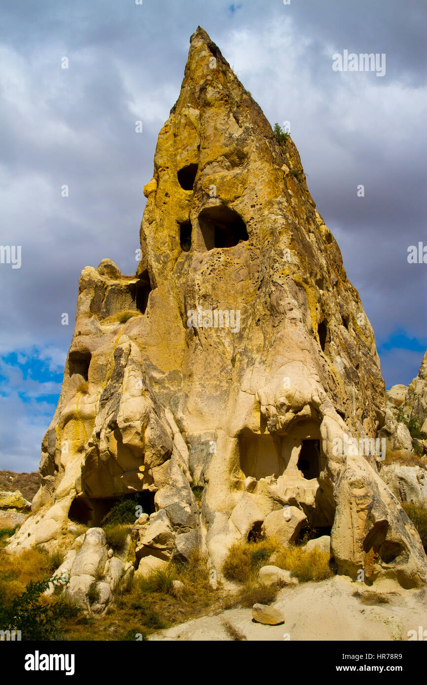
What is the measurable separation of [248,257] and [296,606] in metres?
8.25

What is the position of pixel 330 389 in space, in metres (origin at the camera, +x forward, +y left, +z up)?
(11.38, -2.44, -0.98)

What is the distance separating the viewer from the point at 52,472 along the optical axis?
15.3 meters

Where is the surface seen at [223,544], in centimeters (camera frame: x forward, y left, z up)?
(953, -17, -353)

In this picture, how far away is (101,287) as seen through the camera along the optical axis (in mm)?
16953

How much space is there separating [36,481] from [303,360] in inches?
1071

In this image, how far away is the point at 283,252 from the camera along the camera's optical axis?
12.4 metres

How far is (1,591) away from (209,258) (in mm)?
8658

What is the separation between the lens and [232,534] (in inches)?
384

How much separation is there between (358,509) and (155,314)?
26.6 ft

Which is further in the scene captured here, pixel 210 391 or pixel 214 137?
pixel 214 137

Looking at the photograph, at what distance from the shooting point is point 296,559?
8828mm

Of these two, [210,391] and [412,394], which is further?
[412,394]

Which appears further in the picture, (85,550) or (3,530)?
(3,530)

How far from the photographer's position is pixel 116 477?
11344 mm

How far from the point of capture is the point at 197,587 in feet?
28.7

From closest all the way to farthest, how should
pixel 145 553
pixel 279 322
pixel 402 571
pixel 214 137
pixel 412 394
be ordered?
pixel 402 571, pixel 145 553, pixel 279 322, pixel 214 137, pixel 412 394

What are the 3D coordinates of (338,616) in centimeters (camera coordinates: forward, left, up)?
(710, -163, -356)

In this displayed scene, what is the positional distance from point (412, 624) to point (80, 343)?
11.5 m

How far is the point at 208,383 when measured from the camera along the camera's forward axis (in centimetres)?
1243

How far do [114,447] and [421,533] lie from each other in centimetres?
693

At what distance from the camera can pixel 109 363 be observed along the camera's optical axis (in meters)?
14.5

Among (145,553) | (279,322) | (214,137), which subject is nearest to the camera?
(145,553)
